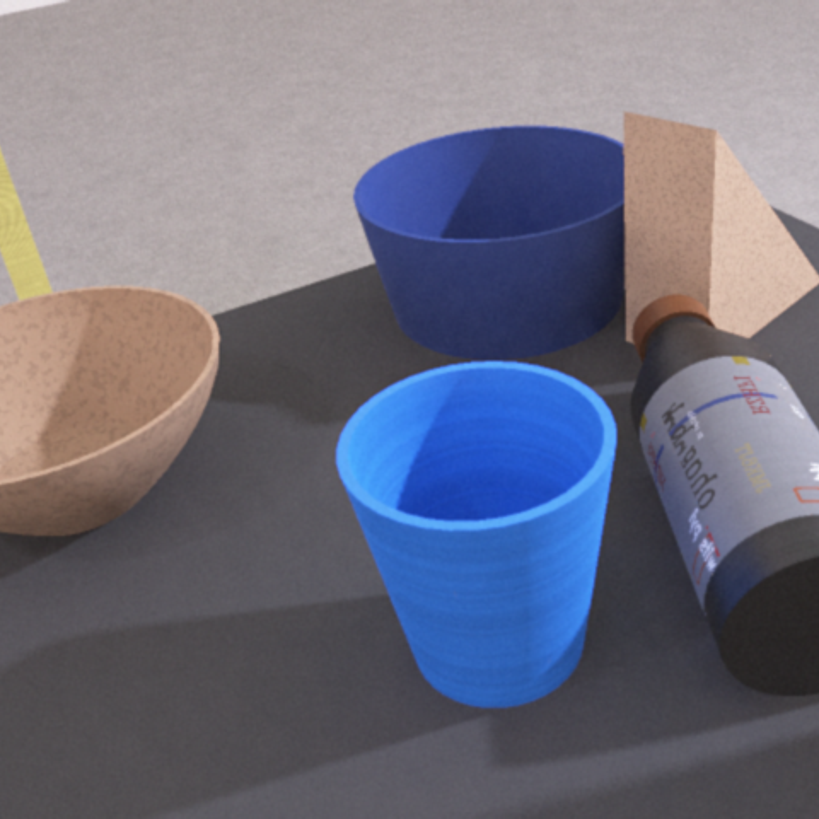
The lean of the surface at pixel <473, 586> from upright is 8°.
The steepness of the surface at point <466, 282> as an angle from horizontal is 80°.
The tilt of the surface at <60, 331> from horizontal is 61°.
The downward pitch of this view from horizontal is 34°.
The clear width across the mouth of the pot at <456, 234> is 121 mm.
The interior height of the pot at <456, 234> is 57 mm.
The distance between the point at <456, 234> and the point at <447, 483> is 234 mm.
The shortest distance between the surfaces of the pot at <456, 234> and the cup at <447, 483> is 113 mm.
